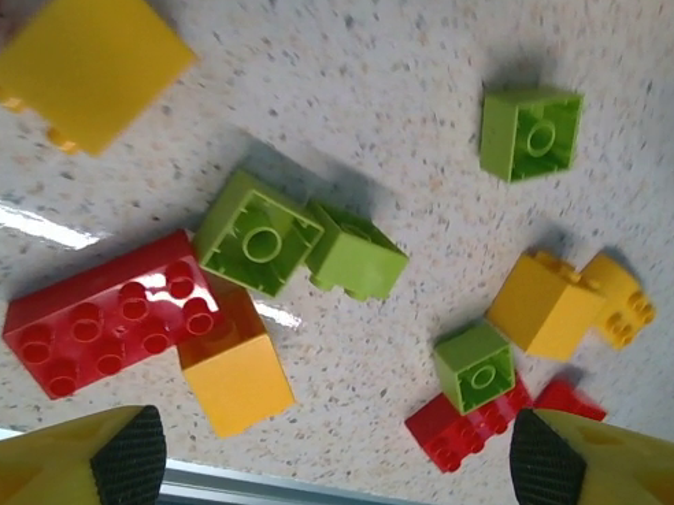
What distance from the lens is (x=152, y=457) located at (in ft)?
0.29

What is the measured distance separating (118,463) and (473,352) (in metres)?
0.20

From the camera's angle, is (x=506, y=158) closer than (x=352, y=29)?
No

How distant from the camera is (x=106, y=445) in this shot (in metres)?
0.07

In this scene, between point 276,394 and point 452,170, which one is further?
point 452,170

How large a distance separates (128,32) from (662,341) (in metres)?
0.37

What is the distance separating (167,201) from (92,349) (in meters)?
0.06

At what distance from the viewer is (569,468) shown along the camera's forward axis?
0.241ft

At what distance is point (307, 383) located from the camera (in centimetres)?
24.6

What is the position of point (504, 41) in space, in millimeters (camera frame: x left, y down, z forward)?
(-65, -82, 204)

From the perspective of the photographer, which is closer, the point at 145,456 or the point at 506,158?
the point at 145,456

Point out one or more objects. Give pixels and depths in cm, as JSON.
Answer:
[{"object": "red brick", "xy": [111, 315], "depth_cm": 17.3}]

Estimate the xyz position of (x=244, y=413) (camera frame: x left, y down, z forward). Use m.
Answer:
(0.034, 0.060, 0.198)

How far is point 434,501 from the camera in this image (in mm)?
334

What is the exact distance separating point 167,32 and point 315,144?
0.242 feet

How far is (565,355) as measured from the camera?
25.8cm

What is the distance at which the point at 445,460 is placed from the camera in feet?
0.92

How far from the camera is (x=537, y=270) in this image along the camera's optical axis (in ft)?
0.82
